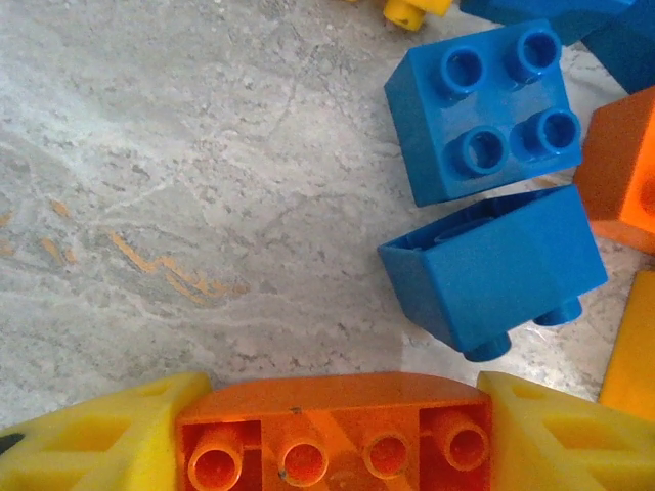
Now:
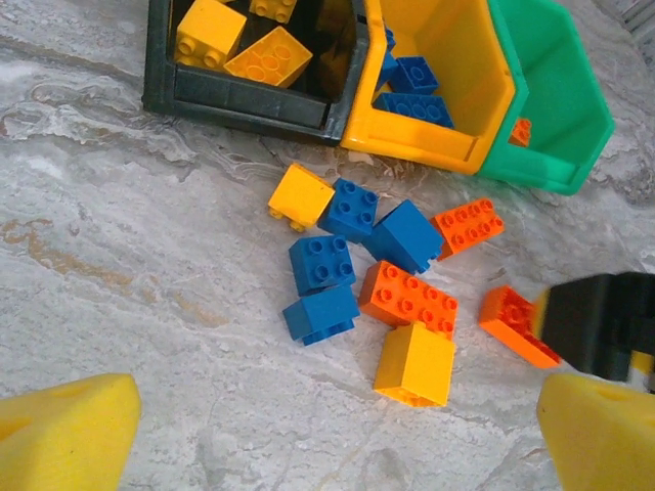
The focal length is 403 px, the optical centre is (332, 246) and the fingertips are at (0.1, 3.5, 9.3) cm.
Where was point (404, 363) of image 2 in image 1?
out of view
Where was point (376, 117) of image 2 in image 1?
out of view
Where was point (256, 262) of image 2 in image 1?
[303, 131]
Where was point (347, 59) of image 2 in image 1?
out of view
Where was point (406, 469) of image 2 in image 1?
out of view
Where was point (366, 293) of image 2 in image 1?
[605, 187]
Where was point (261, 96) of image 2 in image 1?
out of view
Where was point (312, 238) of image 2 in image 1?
[449, 45]
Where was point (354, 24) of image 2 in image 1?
out of view
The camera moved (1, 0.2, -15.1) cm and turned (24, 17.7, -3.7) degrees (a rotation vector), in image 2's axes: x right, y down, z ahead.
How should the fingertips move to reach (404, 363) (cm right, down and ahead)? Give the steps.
Same point in image 1: out of view, so can't triangulate
Estimated depth ≈ 22.7 cm
Right of the camera = (x - centre x) · depth / focal length = (404 - 332) · 22.7 / 403 = 4.1 cm
Down from the camera = (y - centre y) · depth / focal length = (363 - 246) · 22.7 / 403 = 6.6 cm
Offset = (right, down, depth) - fingertips = (4.1, 6.6, 22.7) - (0.1, 3.5, 9.3) = (4.0, 3.1, 13.4) cm
Would closing now pinch that exact spot? no
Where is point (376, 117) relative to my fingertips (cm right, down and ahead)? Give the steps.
Same point in image 1: out of view, so can't triangulate
Estimated depth ≈ 26.6 cm
Right of the camera = (x - centre x) · depth / focal length = (376 - 332) · 26.6 / 403 = 2.9 cm
Down from the camera = (y - centre y) · depth / focal length = (117 - 246) · 26.6 / 403 = -8.5 cm
Offset = (right, down, depth) - fingertips = (2.9, -8.5, 26.6) - (0.1, 3.5, 9.3) = (2.8, -12.0, 17.3) cm
Would closing now pinch that exact spot? no
